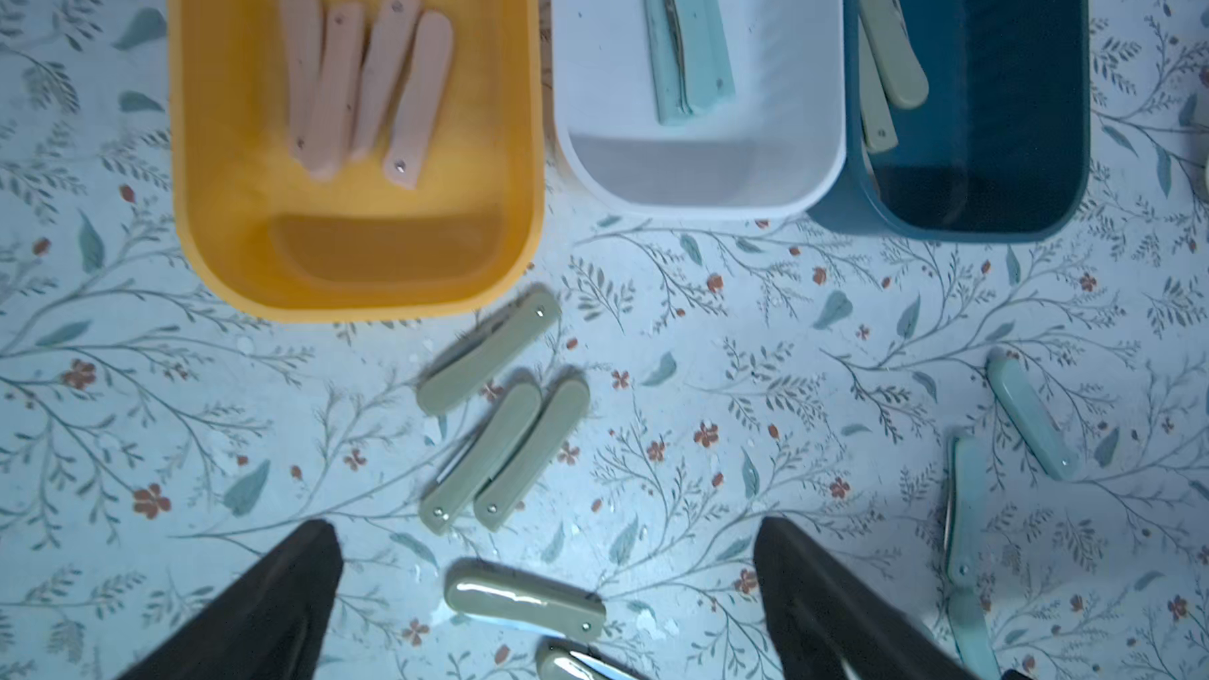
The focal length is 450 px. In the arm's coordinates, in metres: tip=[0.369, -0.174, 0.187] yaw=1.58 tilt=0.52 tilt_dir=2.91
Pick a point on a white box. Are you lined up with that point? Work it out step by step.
White box: at (696, 190)
Spot straight below the gripper: (517, 388)
Error right in the picture: about 0.116 m
Error up in the picture: about 0.118 m
Picture right, in the arm's axes = (cos(yaw), sin(yaw)) = (cos(1.58), sin(1.58)) = (-0.009, 1.000)
Picture up, in the arm's axes = (-sin(yaw), cos(yaw)) = (-1.000, -0.009)
Move = error right * picture right + error up * picture up = 0.116 * (-0.009, 1.000) + 0.118 * (-1.000, -0.009) = (-0.119, 0.115) m
New position = tip + move = (0.369, -0.174) + (-0.119, 0.115) = (0.250, -0.059) m
Length of the move = sqrt((-0.119)^2 + 0.115^2) = 0.165 m
Lined up (within 0.02 m)? 0.165 >= 0.02, so no
